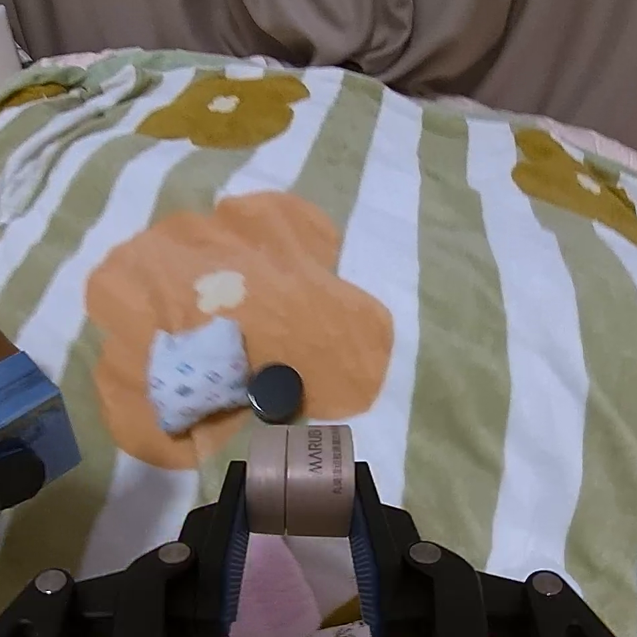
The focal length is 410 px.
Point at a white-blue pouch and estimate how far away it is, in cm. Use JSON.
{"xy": [198, 378], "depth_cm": 24.9}
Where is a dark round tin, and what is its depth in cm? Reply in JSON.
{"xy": [275, 391], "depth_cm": 26.5}
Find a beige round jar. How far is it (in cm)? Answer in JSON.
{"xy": [300, 478], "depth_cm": 10.4}
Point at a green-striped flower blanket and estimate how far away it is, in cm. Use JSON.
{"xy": [462, 251], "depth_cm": 33.8}
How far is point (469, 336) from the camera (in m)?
0.287
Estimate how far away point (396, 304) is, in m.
0.309
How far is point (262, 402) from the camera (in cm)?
26.3
